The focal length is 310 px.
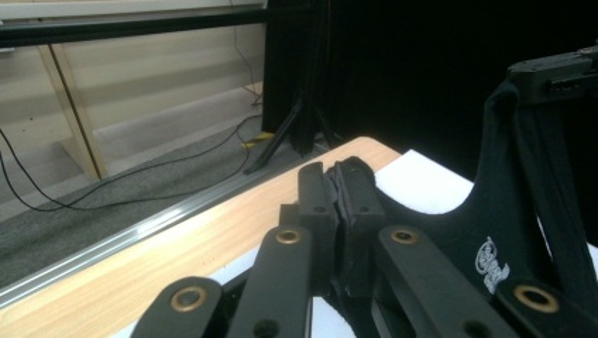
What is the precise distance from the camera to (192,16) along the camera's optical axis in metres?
0.88

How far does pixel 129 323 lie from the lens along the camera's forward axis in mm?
292

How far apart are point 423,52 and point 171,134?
1314 millimetres

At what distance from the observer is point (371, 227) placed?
0.08 m

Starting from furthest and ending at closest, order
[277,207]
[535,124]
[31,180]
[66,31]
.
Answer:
[31,180] → [66,31] → [277,207] → [535,124]

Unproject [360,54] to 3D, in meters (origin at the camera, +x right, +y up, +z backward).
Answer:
(0.275, 0.506, -1.350)

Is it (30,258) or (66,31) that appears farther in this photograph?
(30,258)

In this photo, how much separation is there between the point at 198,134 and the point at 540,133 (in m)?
1.70

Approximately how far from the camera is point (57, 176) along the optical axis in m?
1.32

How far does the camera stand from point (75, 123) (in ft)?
3.77

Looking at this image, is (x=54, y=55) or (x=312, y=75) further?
(x=312, y=75)

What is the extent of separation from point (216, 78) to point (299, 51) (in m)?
0.46

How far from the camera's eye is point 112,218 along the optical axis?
118.2cm

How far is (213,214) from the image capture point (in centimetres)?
41.3

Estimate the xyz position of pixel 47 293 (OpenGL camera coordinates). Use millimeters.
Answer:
(-253, -126, -305)

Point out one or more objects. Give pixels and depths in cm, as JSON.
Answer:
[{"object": "light wooden tabletop", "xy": [175, 247], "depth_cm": 36.5}]

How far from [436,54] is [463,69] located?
115 millimetres

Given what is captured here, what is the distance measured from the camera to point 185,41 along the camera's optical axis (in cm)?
132.4
